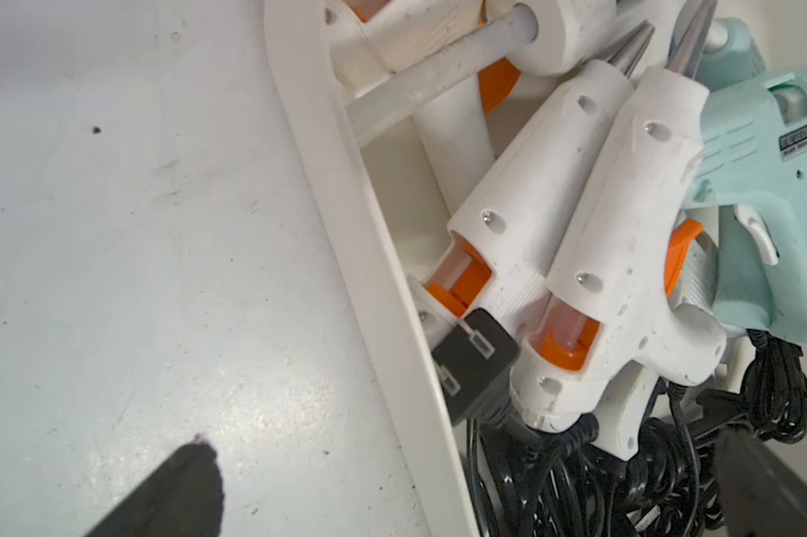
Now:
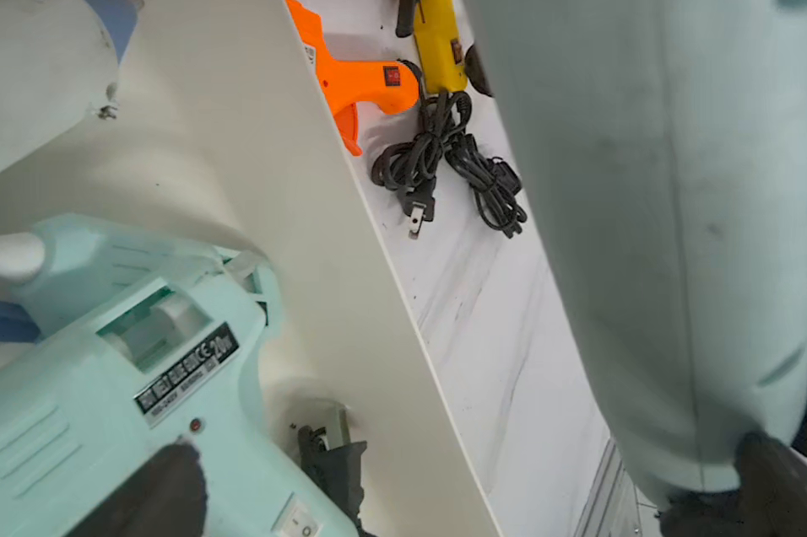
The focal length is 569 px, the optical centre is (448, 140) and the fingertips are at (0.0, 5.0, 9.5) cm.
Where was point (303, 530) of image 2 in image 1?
out of view
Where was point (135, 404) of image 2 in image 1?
[778, 142]
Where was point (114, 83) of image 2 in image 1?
out of view
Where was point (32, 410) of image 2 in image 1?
[745, 116]
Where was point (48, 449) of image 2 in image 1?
[746, 143]
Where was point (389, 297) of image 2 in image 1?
out of view
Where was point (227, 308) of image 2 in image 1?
out of view
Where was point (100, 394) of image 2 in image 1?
[768, 126]
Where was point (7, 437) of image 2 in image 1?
[735, 125]
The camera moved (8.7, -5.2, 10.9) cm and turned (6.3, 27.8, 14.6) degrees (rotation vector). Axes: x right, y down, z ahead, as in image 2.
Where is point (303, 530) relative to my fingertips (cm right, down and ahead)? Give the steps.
Same point in image 1: out of view, so can't triangulate
Estimated depth ≈ 16.5 cm
Right of the camera ≈ -4.3 cm
Down from the camera ≈ 10.6 cm
From the fingertips = (right, down, depth) - fingertips = (-4.3, 10.6, 16.5) - (0.0, 5.0, 9.5) = (-4.3, 5.6, 7.0) cm
Between the fingers? no
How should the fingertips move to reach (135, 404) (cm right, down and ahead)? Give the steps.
Same point in image 1: (778, 142)
Lens distortion: small
Without the rotation = (778, 142) rotated by (-6.3, -27.8, -14.6) degrees = (472, 161)
Parallax in x = 472 - 135 = 337 px
Pixels from centre = 472 - 448 = 24 px
Depth = (focal length × move right - pixels from centre × move ahead) / parallax = (569 × 8.7 - 24 × 10.9) / 337 = (4950.3 - 261.6) / 337 = 4688.7 / 337 = 13.9 cm
Right of the camera ≈ -7.7 cm
Down from the camera ≈ 6.1 cm
From the fingertips = (right, down, depth) - fingertips = (-7.7, 6.1, 13.9) - (0.0, 5.0, 9.5) = (-7.7, 1.1, 4.4) cm
Between the fingers? no
